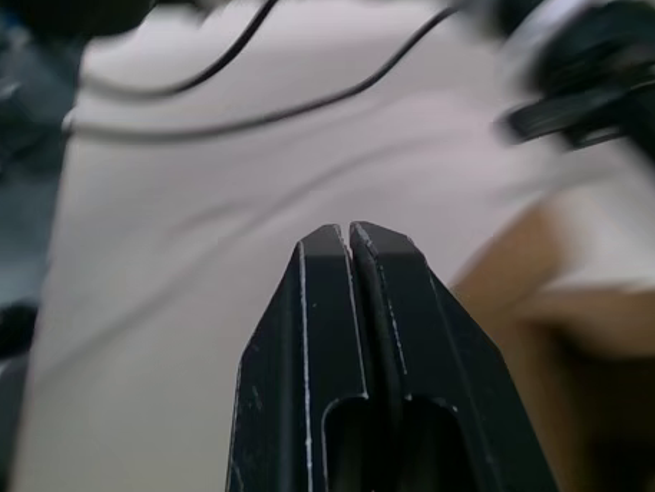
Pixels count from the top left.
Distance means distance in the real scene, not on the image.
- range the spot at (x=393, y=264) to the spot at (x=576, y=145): 8 in
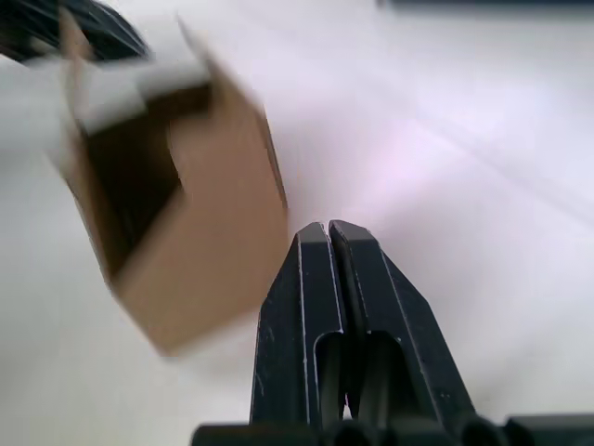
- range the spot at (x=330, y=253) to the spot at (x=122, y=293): 3 in
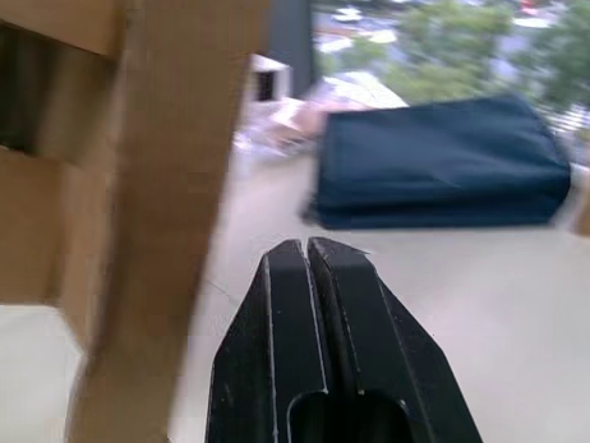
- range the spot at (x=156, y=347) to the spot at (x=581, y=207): 17 in
